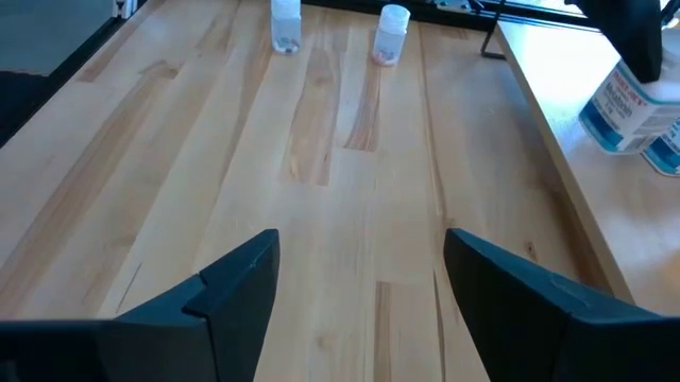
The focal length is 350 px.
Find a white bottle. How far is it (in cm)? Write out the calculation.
Pixel: (393, 24)
Edge pixels: (376, 32), (404, 38)
Apparent span = √((404 - 376)² + (38 - 32)²) = 29 px
Actual span ≈ 3.3 cm
Distance = focal length · actual span / apparent span = 350 · 3.3 / 29 = 39.8 cm
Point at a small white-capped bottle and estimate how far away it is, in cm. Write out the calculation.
Pixel: (287, 19)
Edge pixels: (271, 27), (301, 27)
Apparent span = 301 - 271 = 30 px
Actual span ≈ 3.4 cm
Distance = focal length · actual span / apparent span = 350 · 3.4 / 30 = 39.7 cm
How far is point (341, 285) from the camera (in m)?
0.244
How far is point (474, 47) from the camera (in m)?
0.471
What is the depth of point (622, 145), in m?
0.270
